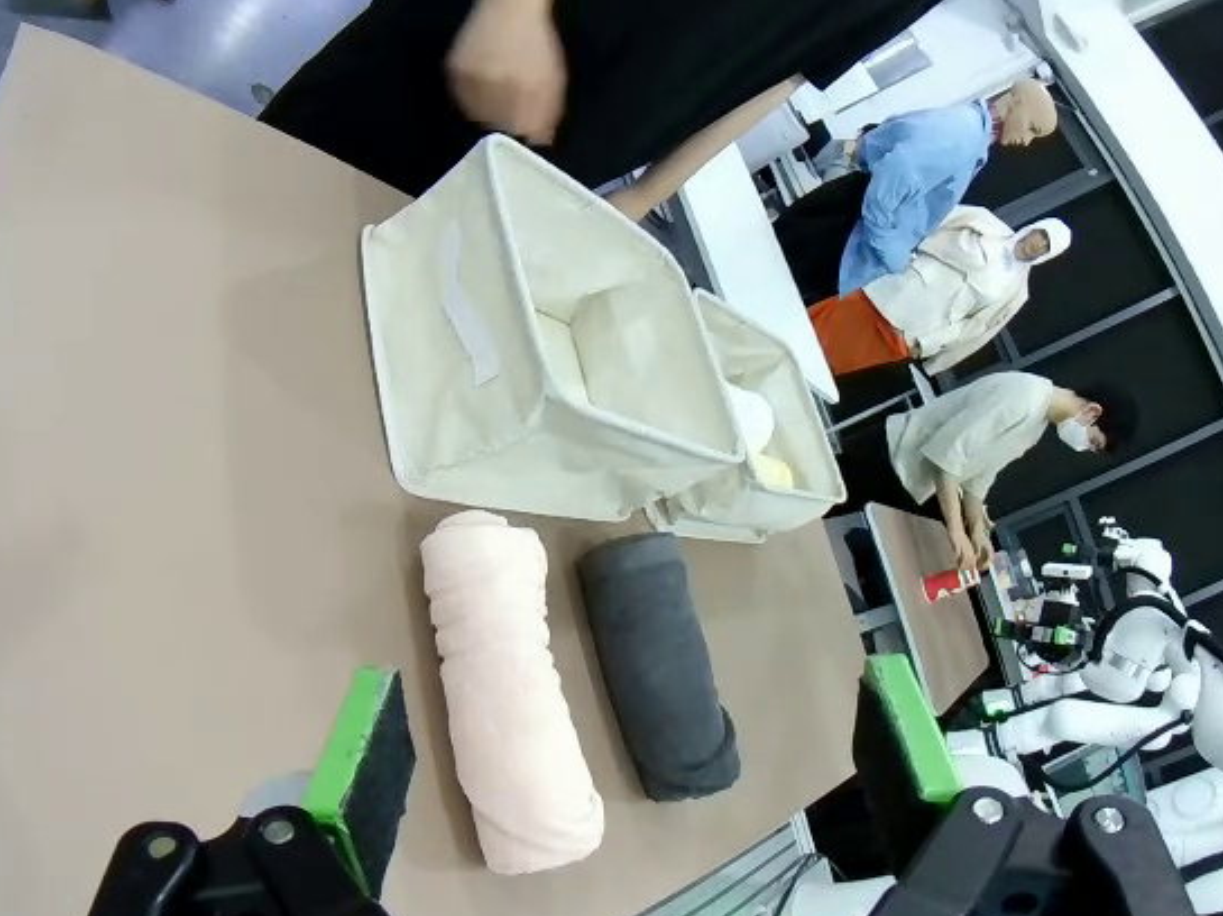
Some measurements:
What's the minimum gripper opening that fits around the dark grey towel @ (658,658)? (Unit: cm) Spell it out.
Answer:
Eight centimetres
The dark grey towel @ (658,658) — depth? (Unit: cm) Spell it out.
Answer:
Fifty-eight centimetres
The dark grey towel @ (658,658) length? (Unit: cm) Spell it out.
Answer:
Twenty centimetres
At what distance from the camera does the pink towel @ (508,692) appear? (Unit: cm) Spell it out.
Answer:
Forty-four centimetres
